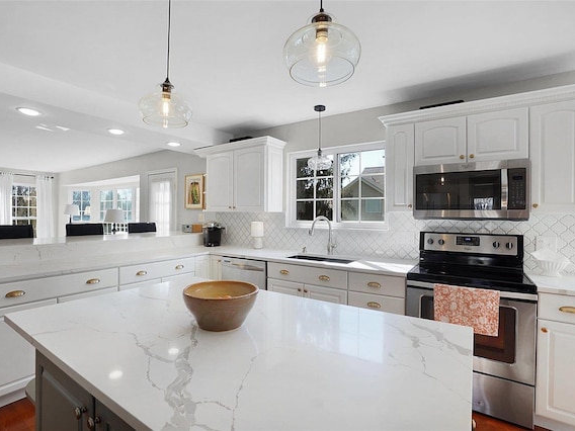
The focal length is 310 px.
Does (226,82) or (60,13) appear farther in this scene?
(226,82)

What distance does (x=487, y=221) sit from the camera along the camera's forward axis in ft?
8.49

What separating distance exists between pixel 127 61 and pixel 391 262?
2.61 m

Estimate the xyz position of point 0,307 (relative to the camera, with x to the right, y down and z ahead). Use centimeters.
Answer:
(-194, 62, 209)

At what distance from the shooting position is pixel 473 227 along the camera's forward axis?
2.64m

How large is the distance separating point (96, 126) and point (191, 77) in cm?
120

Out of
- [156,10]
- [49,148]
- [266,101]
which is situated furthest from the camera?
[49,148]

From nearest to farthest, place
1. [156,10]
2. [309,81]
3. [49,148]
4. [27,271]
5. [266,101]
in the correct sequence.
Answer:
[309,81]
[156,10]
[27,271]
[266,101]
[49,148]

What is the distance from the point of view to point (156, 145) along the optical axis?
3818 millimetres

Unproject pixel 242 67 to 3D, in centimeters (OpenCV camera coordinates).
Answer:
(-33, -109, 230)

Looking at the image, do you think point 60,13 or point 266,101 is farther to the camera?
point 266,101

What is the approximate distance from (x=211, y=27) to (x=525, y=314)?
258 centimetres

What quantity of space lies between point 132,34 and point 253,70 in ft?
2.73

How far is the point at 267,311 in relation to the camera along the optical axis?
137 cm

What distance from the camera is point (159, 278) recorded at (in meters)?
3.10

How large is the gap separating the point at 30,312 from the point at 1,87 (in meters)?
1.80

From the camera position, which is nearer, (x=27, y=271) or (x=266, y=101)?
(x=27, y=271)

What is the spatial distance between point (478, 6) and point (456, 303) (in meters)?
1.73

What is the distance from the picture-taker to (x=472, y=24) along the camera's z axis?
180 centimetres

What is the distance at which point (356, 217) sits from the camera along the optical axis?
3339mm

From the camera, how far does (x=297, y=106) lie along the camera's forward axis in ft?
10.4

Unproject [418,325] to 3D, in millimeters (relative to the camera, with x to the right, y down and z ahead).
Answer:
(513, 431, 1245)

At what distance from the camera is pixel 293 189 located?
12.3ft
